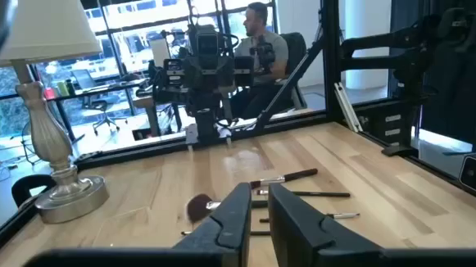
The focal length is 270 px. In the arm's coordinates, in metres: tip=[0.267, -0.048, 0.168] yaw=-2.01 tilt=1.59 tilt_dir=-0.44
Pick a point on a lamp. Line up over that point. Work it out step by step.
Lamp: pixel (51, 36)
Going straight down, the gripper lands: below the image
Offset right in the image ≈ -0.252 m
Offset up in the image ≈ 0.305 m
Image right, in the arm's axes = (cos(yaw), sin(yaw)) = (cos(-2.01), sin(-2.01)) = (-0.425, -0.905)
Image up, in the arm's axes = (-sin(yaw), cos(yaw)) = (0.905, -0.425)
Move = offset right * image right + offset up * image up = -0.252 * (-0.425, -0.905) + 0.305 * (0.905, -0.425) = (0.383, 0.098) m
New position = tip + move = (0.267, -0.048) + (0.383, 0.098) = (0.650, 0.050) m
Distance to move = sqrt(0.383^2 + 0.098^2) = 0.395 m
Lined up before moving (within 0.02 m)? 0.395 >= 0.02, so no
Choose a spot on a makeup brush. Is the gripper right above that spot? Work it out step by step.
Makeup brush: pixel (296, 175)
Going straight down, the gripper lands: below the image
Offset right in the image ≈ 0.068 m
Offset up in the image ≈ 0.351 m
Image right, in the arm's axes = (cos(yaw), sin(yaw)) = (cos(-2.01), sin(-2.01)) = (-0.425, -0.905)
Image up, in the arm's axes = (-sin(yaw), cos(yaw)) = (0.905, -0.425)
Move = offset right * image right + offset up * image up = 0.068 * (-0.425, -0.905) + 0.351 * (0.905, -0.425) = (0.289, -0.211) m
New position = tip + move = (0.267, -0.048) + (0.289, -0.211) = (0.556, -0.259) m
Distance to move = sqrt(0.289^2 + (-0.211)^2) = 0.358 m
Lined up (within 0.02 m)? 0.358 >= 0.02, so no
